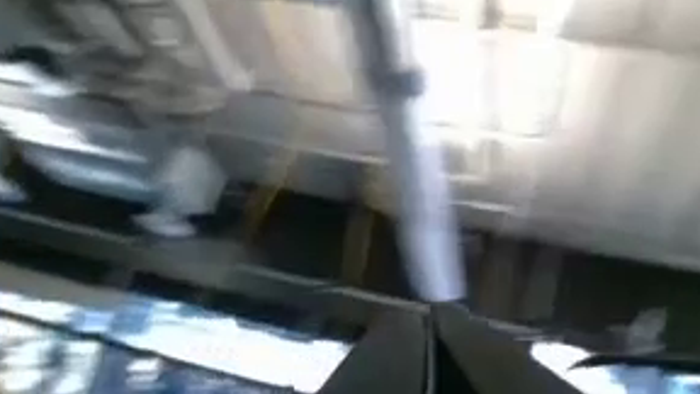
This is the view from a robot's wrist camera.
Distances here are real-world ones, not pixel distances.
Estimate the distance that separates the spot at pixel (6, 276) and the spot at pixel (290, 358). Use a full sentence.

Measured point to point, the spot at pixel (6, 276) and the spot at pixel (290, 358) are 1.99 m apart.

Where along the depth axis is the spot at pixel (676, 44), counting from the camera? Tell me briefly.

The depth of the spot at pixel (676, 44) is 3.08 m.

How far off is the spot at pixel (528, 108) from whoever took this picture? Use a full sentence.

The distance between the lens and the spot at pixel (528, 108) is 3.65 m.

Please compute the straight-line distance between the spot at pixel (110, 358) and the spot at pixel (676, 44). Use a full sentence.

Going straight from the spot at pixel (110, 358) to the spot at pixel (676, 44) covers 3.65 m.

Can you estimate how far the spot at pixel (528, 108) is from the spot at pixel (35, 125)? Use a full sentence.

The segment joining the spot at pixel (35, 125) and the spot at pixel (528, 108) has a length of 2.96 m.

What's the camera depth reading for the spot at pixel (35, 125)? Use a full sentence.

The distance from the camera to the spot at pixel (35, 125) is 4.78 m.

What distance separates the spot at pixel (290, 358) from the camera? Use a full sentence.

The distance between the camera and the spot at pixel (290, 358) comes out to 4.74 m.

